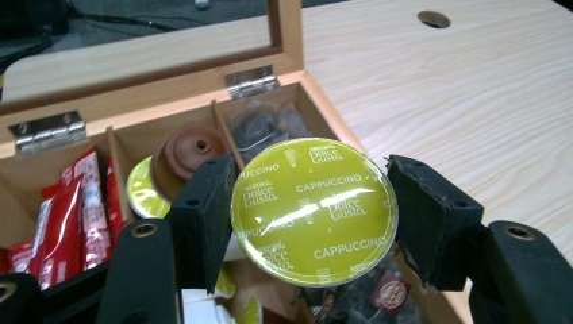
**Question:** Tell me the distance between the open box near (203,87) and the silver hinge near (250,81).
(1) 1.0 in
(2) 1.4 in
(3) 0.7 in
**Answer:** (2)

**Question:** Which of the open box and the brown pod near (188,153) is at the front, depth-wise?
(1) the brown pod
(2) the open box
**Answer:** (1)

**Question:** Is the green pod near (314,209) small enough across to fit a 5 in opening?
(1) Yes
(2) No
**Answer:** (1)

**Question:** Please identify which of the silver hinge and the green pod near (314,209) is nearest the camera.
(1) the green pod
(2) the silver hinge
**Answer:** (1)

